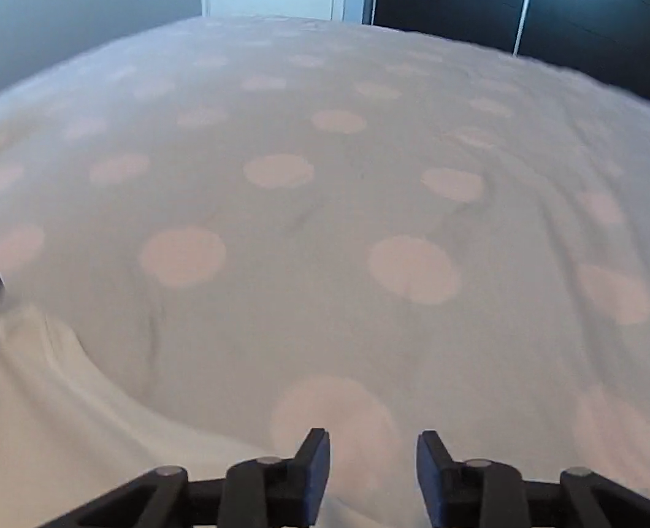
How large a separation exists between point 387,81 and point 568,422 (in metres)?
0.618

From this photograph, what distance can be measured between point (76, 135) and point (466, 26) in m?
1.832

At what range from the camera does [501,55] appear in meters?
0.991

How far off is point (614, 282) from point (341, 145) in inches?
12.23

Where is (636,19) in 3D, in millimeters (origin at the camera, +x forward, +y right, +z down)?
(1394, 1228, -1091)

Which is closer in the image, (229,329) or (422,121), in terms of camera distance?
(229,329)

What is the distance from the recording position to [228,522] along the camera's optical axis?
66 mm

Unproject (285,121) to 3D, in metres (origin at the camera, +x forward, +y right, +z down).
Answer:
(0.545, -0.051, -0.175)

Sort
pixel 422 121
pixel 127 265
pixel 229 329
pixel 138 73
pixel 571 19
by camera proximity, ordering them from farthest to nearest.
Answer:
pixel 571 19 → pixel 138 73 → pixel 422 121 → pixel 127 265 → pixel 229 329

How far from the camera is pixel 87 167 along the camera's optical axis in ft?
1.518

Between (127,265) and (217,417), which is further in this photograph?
(127,265)

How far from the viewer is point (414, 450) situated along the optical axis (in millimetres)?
220

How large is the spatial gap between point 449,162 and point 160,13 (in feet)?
7.303

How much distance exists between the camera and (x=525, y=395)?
24.7 cm

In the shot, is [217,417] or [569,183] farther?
[569,183]

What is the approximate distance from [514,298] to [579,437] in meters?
0.119

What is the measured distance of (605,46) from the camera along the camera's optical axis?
5.038 feet

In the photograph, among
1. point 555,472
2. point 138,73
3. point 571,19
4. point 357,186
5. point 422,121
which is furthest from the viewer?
point 571,19

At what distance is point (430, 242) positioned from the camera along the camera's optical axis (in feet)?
1.189

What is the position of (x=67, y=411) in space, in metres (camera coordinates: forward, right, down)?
(0.229, -0.154, 0.079)

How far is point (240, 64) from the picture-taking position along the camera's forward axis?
0.764m

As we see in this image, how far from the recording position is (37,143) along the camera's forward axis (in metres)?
0.534

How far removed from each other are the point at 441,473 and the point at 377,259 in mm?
255
